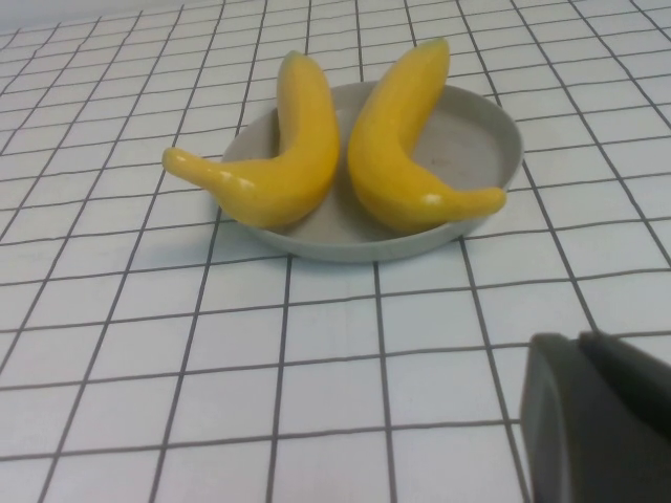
How far is the surface at [586, 122] from where the picture was taken? A rough figure will do. Answer: 44 cm.
Tell me how far it is between the surface at [30, 243] and the surface at [154, 213]. A rough figure will do. Answer: 8 cm.
The surface at [476, 56] or the surface at [30, 243], which one's closer? Answer: The surface at [30, 243].
Please determine whether the surface at [154, 213] is closer to the camera than the surface at [182, 125]. Answer: Yes.
how far is the surface at [471, 160] from the surface at [476, 56] in real life
A rough figure will do. Answer: 17 cm.
